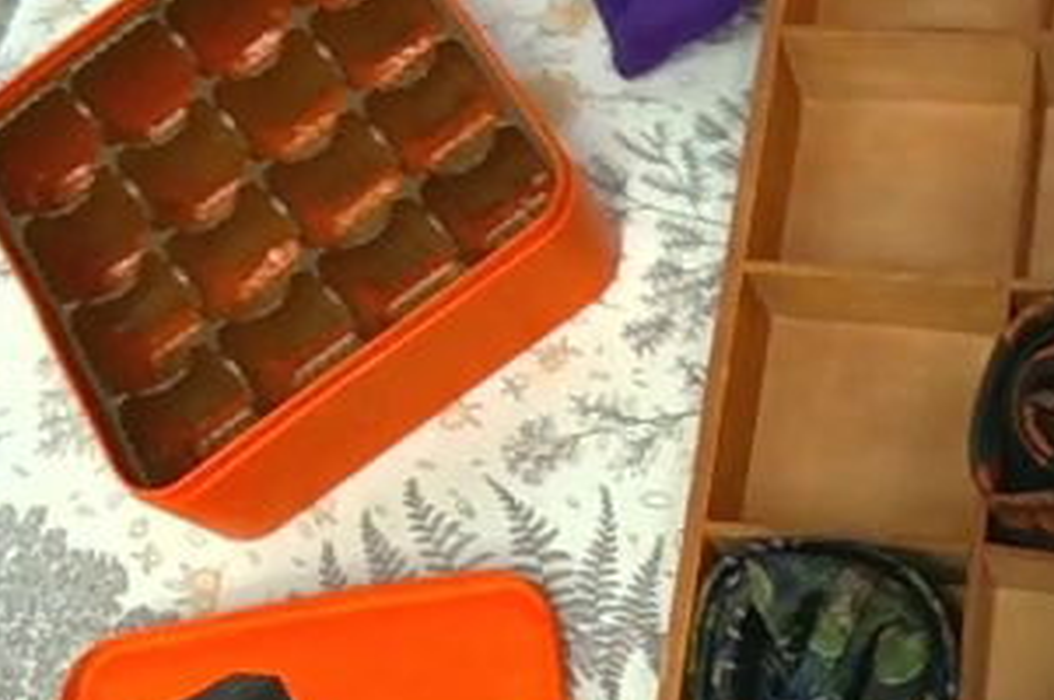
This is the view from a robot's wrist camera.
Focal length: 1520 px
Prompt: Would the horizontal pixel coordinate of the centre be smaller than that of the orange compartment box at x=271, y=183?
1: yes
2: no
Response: 2: no

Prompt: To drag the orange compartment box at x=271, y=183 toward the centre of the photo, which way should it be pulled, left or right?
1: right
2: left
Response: 1: right

